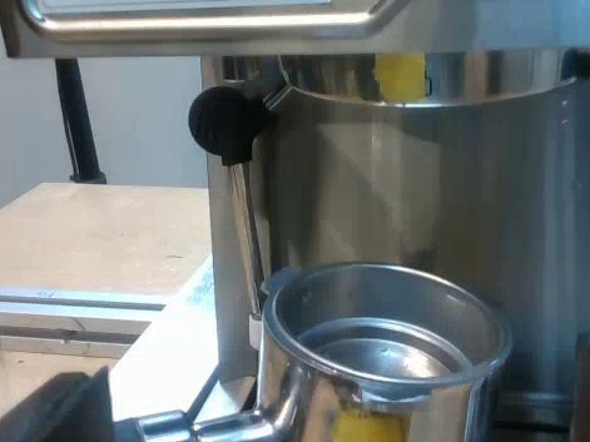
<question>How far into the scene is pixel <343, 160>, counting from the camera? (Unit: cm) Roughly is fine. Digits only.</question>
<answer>30</answer>
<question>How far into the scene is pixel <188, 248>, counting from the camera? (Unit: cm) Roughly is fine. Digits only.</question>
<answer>63</answer>
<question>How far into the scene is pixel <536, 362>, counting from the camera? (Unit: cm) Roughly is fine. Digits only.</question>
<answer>32</answer>
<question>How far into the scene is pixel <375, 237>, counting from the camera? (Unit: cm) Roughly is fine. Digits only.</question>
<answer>31</answer>
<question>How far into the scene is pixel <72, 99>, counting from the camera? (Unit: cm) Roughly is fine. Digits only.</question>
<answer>94</answer>
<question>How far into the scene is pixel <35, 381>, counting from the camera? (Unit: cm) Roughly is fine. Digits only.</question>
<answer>47</answer>
